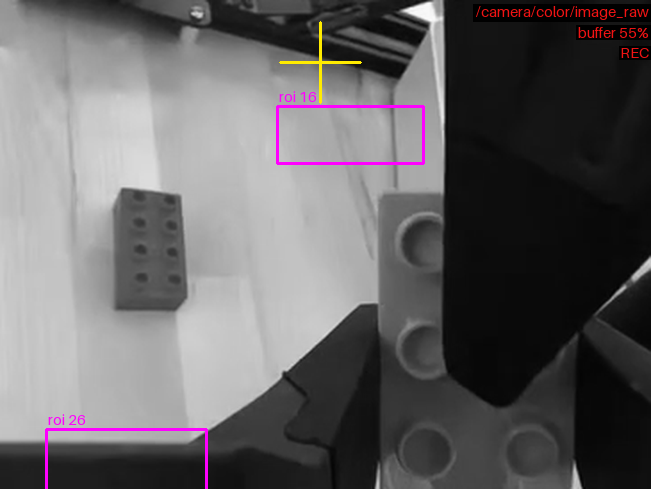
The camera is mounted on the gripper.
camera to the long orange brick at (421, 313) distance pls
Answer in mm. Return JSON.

{"estimate_mm": 94}

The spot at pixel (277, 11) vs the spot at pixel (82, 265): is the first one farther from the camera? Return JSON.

{"estimate": true}

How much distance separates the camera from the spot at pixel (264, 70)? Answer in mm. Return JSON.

{"estimate_mm": 467}

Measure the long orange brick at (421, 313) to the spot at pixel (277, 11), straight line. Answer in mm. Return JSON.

{"estimate_mm": 424}

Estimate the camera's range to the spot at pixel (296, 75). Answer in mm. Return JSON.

{"estimate_mm": 482}

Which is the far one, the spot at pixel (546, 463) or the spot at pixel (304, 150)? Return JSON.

{"estimate": "spot at pixel (304, 150)"}

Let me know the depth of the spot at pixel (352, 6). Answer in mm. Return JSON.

{"estimate_mm": 468}

